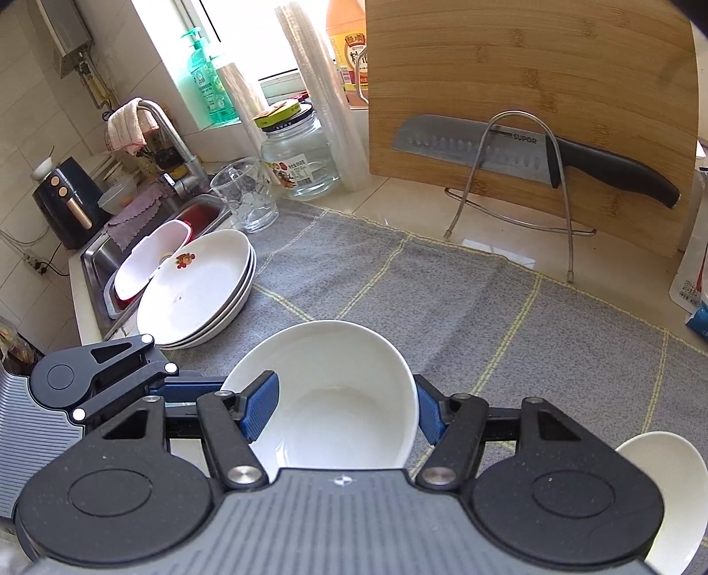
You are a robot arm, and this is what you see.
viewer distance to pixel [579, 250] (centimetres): 28.2
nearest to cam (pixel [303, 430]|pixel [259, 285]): pixel [303, 430]
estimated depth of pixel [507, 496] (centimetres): 4.7
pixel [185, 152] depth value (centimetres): 63.1
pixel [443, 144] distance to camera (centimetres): 29.8
